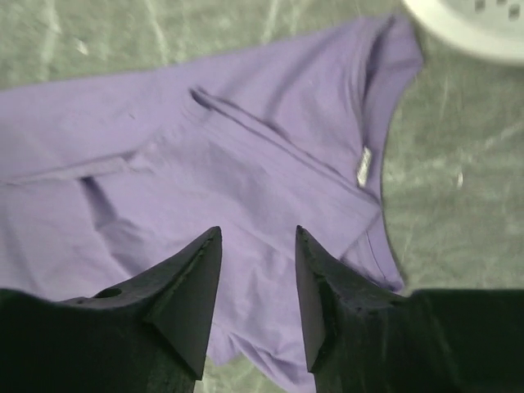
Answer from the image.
Relative to the gripper, how far over to the left or right is the white perforated basket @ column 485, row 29?
Answer: right: 10.2 centimetres
I want to know the distance between the gripper fingertips and the cloth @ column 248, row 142.
Answer: 15.0 centimetres
Distance of the white perforated basket from the lens?
Answer: 14.4 centimetres
